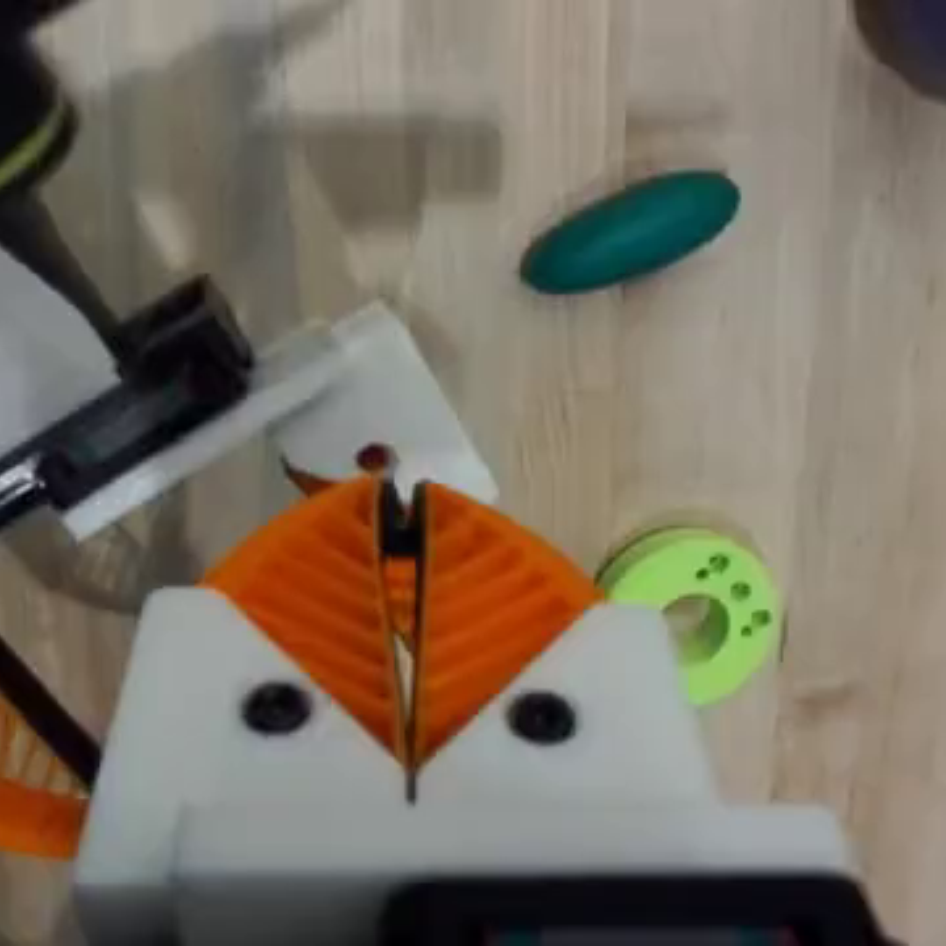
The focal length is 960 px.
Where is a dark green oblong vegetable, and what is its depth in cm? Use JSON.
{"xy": [663, 219], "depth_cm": 37.5}
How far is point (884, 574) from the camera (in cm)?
47.3
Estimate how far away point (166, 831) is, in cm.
11.8
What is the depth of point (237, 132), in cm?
37.2
